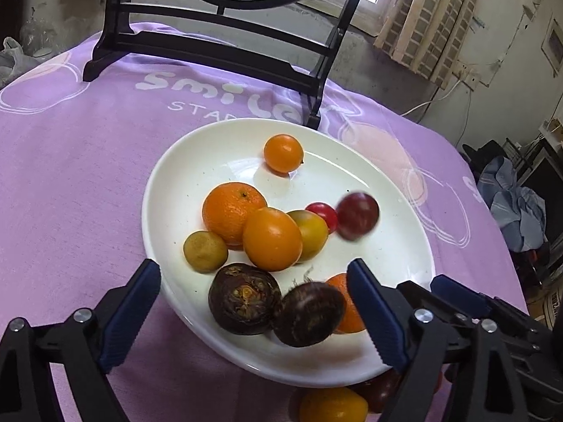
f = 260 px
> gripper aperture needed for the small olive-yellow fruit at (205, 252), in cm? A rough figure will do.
3 centimeters.
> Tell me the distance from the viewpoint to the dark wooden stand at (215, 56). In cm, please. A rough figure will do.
35 centimeters.
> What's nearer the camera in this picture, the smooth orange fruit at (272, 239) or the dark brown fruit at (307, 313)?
The dark brown fruit.
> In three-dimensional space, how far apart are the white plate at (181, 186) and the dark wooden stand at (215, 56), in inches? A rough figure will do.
10 inches.
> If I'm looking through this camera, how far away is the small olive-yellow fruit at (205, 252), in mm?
152 millimeters.
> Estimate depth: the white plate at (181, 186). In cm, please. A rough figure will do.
20 centimeters.
